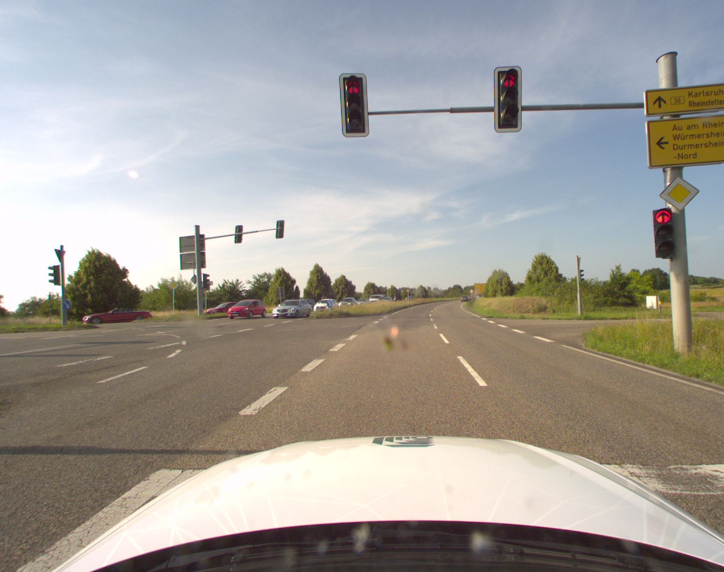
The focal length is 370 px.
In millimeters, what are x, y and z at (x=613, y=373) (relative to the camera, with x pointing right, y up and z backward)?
(4976, -1692, -6770)

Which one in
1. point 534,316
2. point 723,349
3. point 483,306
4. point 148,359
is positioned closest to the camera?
point 723,349

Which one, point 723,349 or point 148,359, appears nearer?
point 723,349

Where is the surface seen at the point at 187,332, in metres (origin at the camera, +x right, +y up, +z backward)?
(-8.36, -2.22, -18.93)

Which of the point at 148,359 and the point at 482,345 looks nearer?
the point at 148,359

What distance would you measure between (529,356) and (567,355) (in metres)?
1.15

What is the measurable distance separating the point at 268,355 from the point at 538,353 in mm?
7327

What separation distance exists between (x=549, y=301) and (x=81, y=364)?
2901 cm

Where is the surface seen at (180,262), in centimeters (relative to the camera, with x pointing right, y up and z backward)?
(-1442, 188, -3155)

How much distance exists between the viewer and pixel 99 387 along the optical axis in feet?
22.7

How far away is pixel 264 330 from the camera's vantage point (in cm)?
1850

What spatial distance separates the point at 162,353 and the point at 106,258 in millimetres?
39380

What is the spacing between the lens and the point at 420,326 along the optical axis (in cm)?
1914

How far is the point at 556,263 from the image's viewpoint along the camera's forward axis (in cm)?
4230

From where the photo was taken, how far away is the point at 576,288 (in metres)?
28.5

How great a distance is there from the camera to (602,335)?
10765 mm

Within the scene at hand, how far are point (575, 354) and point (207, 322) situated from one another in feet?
76.3

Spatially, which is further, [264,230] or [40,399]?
[264,230]

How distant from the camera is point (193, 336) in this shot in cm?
1634

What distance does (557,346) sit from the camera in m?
10.7

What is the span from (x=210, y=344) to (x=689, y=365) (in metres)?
13.3

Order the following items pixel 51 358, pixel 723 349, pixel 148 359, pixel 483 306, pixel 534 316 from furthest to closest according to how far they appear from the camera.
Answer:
pixel 483 306, pixel 534 316, pixel 51 358, pixel 148 359, pixel 723 349

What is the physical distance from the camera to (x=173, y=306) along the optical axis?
61408 millimetres
